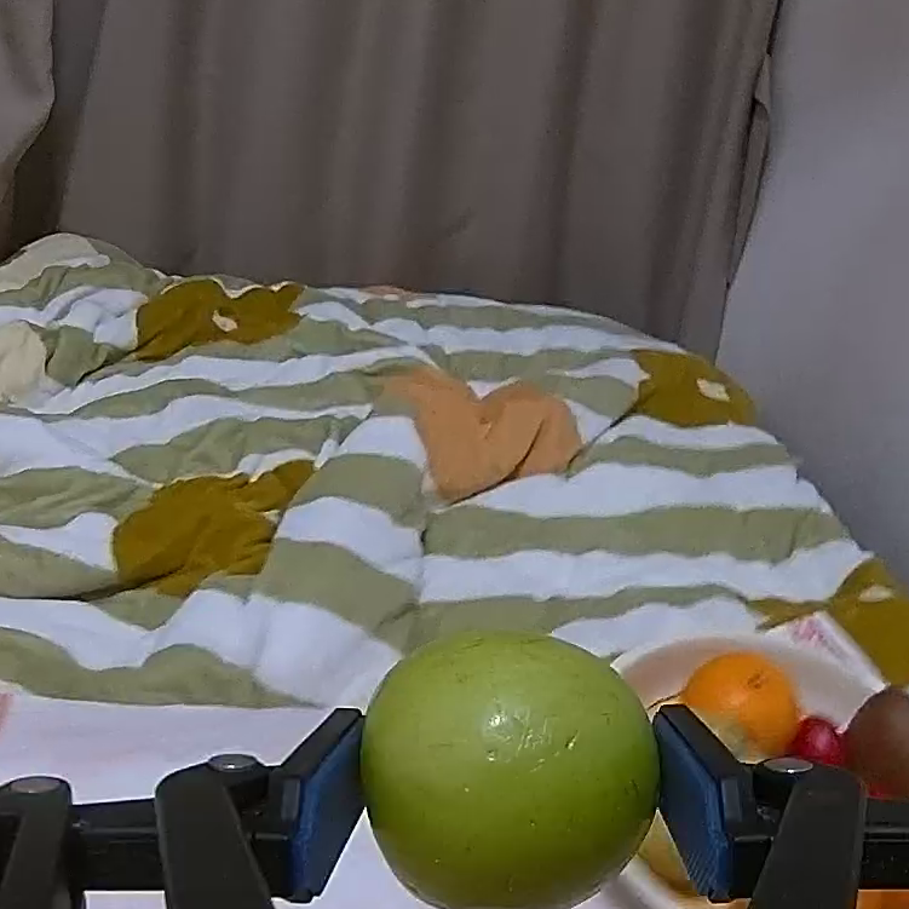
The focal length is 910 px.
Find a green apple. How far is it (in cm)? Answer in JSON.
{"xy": [510, 769], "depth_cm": 12.6}
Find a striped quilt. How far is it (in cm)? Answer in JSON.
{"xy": [86, 473], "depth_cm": 79.0}
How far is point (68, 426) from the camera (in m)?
0.867
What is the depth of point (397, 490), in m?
0.837
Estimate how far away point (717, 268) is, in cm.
145.3
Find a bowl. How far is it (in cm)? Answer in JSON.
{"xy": [832, 686], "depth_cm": 45.7}
